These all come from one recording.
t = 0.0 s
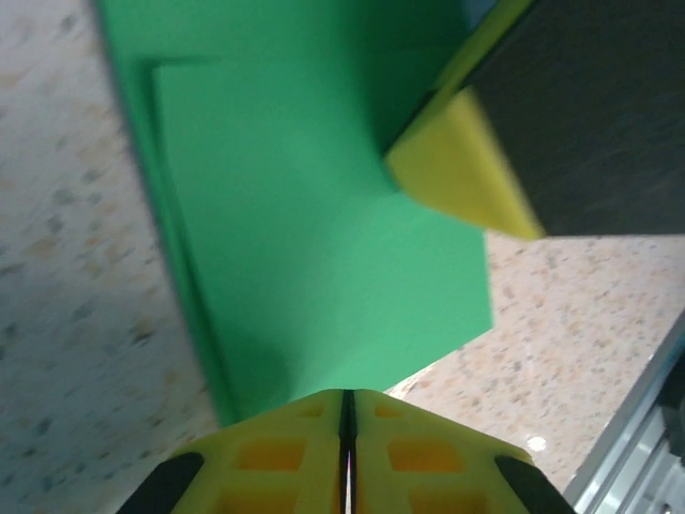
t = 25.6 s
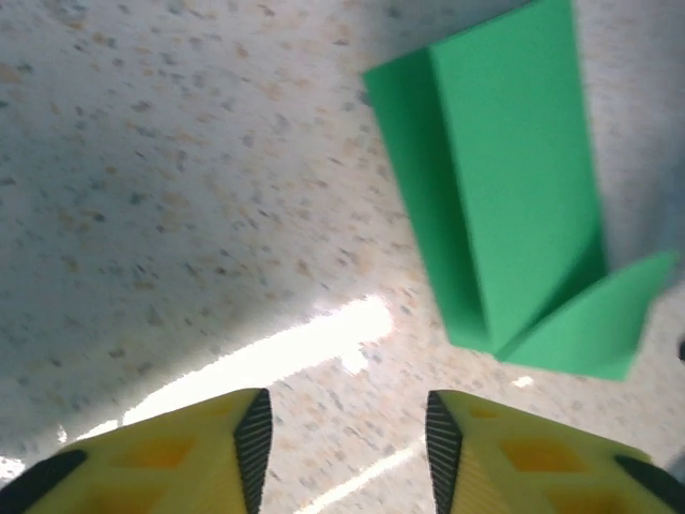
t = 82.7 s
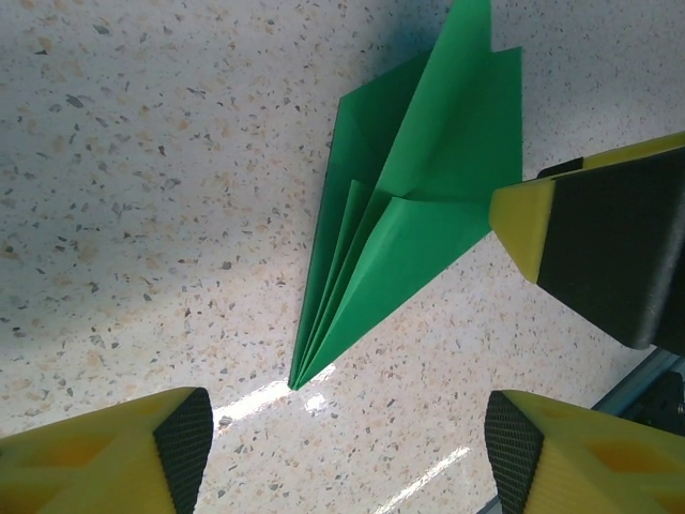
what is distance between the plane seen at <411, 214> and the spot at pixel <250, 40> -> 100 millimetres
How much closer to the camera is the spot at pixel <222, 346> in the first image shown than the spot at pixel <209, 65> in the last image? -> 65 millimetres
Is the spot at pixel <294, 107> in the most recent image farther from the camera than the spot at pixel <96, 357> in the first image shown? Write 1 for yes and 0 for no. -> 1
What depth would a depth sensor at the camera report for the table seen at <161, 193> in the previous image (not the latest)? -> 99 millimetres
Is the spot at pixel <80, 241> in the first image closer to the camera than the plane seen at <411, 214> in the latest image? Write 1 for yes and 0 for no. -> 1
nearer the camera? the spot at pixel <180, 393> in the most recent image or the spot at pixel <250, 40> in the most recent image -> the spot at pixel <180, 393> in the most recent image
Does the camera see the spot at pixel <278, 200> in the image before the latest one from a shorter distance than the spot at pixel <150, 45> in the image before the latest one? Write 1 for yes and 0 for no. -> 0
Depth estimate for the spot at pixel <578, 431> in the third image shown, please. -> 69 millimetres
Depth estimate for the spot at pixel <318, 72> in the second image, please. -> 112 millimetres
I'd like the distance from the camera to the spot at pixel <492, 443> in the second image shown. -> 65 millimetres
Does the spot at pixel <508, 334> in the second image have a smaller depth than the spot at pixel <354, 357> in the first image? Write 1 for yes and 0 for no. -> 0
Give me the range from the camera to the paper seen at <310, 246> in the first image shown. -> 102 millimetres
